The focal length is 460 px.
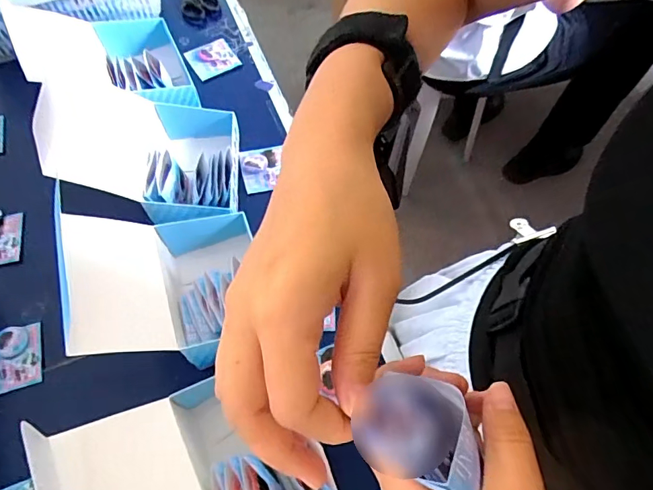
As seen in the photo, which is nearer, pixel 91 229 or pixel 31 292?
pixel 91 229

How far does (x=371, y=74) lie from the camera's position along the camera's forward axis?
213mm

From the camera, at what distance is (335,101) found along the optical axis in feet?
0.649

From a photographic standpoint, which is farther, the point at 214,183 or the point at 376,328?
the point at 214,183

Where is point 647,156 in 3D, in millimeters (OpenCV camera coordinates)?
(191, -52, 274)

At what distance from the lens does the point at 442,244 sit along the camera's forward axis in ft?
5.352

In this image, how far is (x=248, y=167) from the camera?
1.962 ft

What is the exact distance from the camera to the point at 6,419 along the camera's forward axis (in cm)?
46.2

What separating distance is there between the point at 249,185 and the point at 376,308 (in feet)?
1.487

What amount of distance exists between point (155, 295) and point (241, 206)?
0.198m

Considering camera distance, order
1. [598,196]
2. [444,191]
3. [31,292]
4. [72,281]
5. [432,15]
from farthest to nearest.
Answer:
[444,191], [31,292], [72,281], [598,196], [432,15]

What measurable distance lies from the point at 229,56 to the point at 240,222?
0.316 meters

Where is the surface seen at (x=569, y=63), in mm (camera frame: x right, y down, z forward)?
(544, -405, 1030)

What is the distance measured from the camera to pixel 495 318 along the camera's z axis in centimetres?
33.6

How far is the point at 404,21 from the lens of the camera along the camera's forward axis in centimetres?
22.4

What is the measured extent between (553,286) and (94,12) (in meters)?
0.721

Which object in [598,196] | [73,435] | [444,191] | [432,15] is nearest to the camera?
[432,15]

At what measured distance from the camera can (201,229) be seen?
1.716 ft

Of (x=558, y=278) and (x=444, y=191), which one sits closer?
(x=558, y=278)

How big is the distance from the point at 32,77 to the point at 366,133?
1.621 feet

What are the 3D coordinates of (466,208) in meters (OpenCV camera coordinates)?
(0.501, -0.129, 1.645)

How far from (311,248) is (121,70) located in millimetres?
576

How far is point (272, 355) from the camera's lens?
154 mm
